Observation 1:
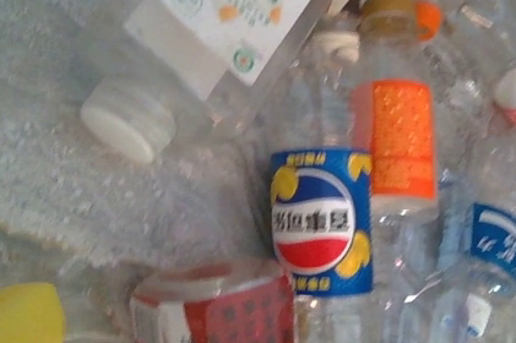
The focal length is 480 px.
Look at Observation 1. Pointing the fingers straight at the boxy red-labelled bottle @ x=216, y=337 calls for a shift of thirty-one millimetres left and eighty-five millimetres down.
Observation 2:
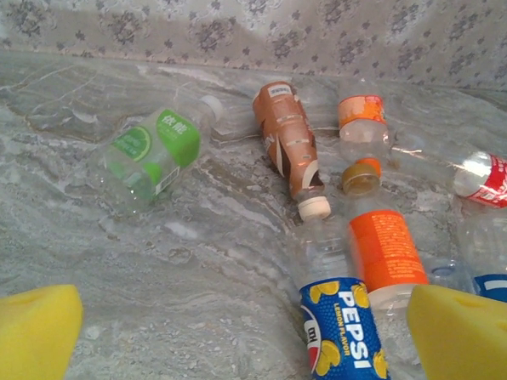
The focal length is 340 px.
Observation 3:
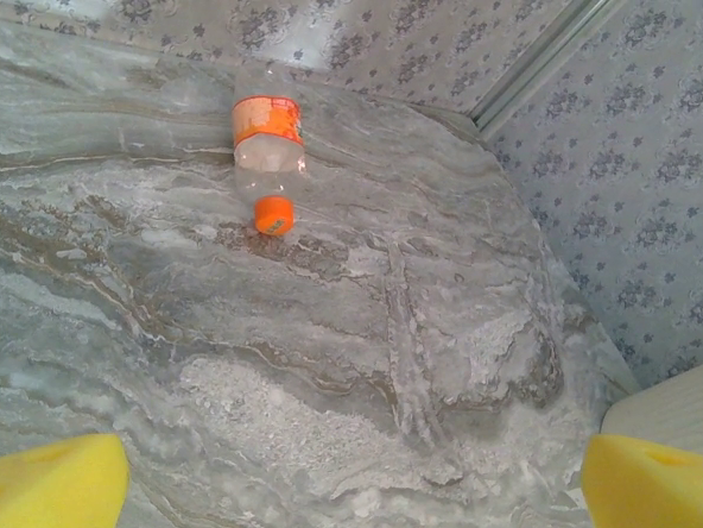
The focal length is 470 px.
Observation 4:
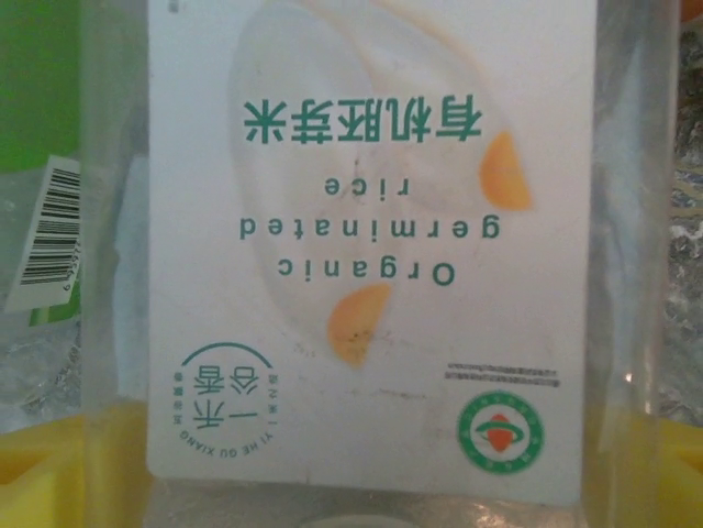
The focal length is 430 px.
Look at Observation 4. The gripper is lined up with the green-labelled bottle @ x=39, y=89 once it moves fifty-six millimetres left and sixty-seven millimetres up.
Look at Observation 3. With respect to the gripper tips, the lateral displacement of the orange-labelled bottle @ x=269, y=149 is sixty-six millimetres left.
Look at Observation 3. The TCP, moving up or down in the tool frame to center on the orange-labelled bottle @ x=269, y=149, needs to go ten millimetres up.
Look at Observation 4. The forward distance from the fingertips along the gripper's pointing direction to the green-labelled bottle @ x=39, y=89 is ten millimetres.
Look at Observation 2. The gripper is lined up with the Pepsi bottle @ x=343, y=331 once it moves seventy-five millimetres right and one hundred thirty-six millimetres down.
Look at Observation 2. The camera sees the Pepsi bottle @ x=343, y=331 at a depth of two hundred forty-five millimetres.
